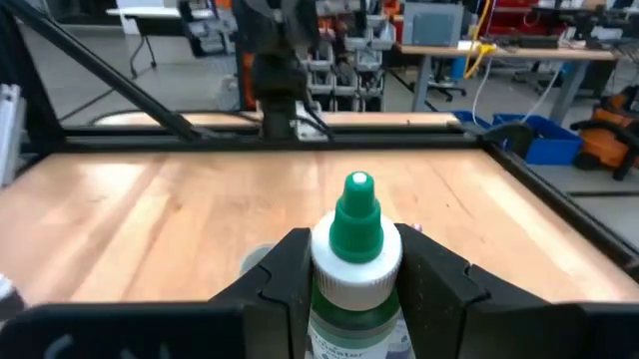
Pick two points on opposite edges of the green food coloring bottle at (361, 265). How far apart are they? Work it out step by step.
Physical size ≈ 2.2 cm
Edge pixels: (315, 264), (398, 266)
Size in the image = √((398 - 315)² + (266 - 264)²) = 83 px
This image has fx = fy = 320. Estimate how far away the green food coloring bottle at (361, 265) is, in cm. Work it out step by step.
Distance from the camera = focal length · physical size / size in the image = 320 · 2.2 / 83 = 8.5 cm
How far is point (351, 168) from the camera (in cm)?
50.0
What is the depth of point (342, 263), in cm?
8.8
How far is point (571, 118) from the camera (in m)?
2.722
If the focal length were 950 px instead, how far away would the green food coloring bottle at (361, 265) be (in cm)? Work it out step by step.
Distance from the camera = focal length · physical size / size in the image = 950 · 2.2 / 83 = 25.2 cm
